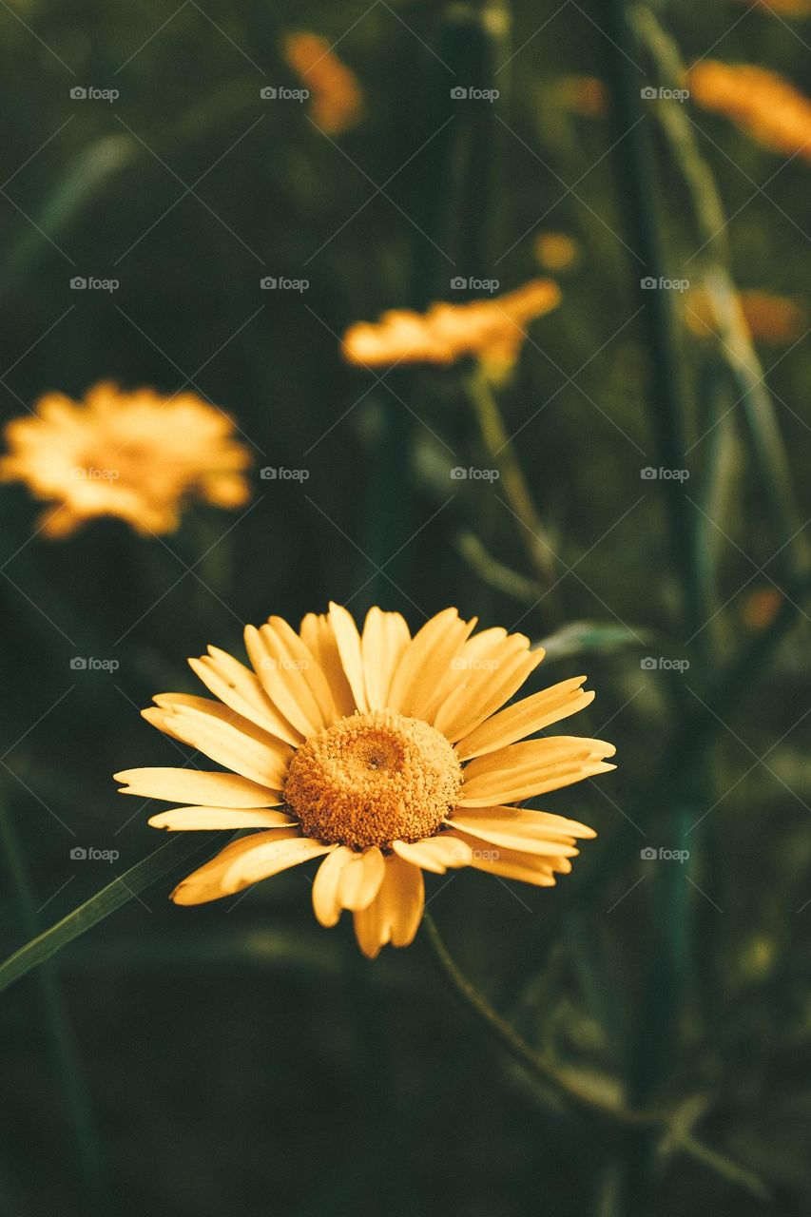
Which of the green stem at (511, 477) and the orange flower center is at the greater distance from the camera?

The green stem

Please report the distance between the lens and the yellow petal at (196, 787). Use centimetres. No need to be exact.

16cm

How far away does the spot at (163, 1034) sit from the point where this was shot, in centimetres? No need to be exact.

32cm

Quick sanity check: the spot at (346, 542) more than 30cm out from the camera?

Yes

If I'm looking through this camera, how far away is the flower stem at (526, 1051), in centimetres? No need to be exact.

17cm

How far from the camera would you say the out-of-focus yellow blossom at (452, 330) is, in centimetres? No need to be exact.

29cm

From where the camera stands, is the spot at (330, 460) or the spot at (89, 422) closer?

The spot at (89, 422)

